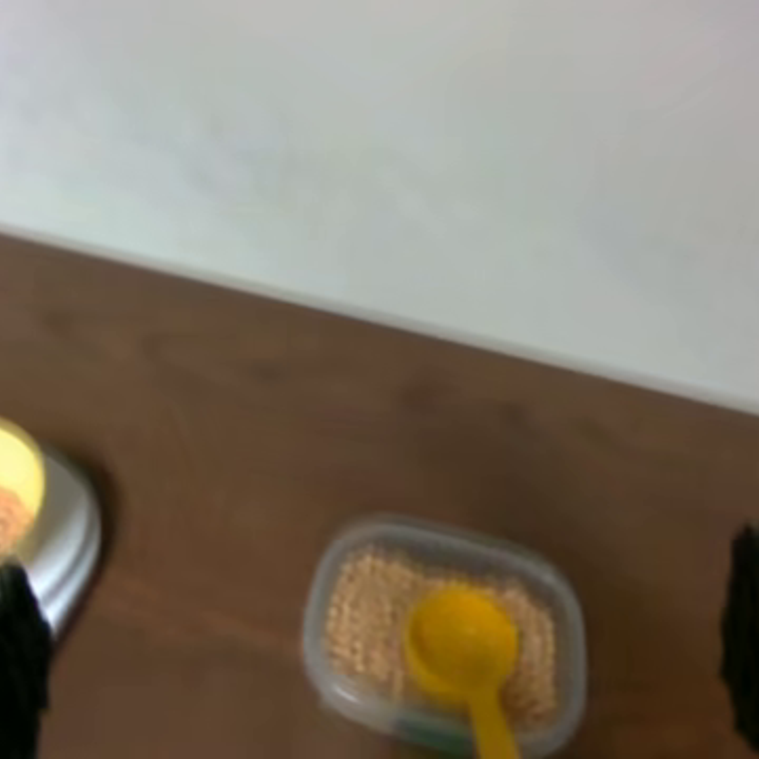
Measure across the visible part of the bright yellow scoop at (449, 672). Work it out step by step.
Real size ≈ 5.6 cm
Opposite edges: (410, 672), (511, 672)
Size in the image = 511 − 410 = 101 px
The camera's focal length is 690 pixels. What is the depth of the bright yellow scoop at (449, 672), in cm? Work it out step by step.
Depth = focal length × real size ÷ size in the image = 690 × 5.6 ÷ 101 = 38.3 cm
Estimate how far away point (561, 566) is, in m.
0.513
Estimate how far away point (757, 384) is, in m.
0.664
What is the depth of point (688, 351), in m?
0.649
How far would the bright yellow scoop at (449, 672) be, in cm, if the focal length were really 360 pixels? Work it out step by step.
Depth = focal length × real size ÷ size in the image = 360 × 5.6 ÷ 101 = 20.0 cm
